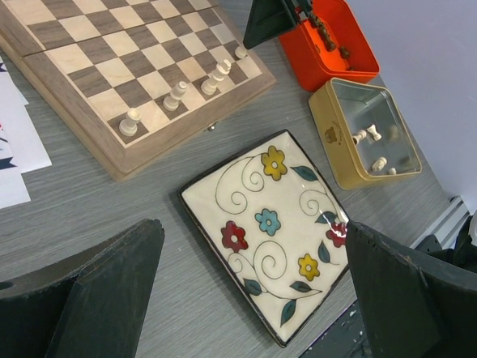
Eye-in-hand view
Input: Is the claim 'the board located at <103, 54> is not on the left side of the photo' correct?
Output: no
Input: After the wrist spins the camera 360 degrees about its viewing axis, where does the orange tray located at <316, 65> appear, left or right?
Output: right
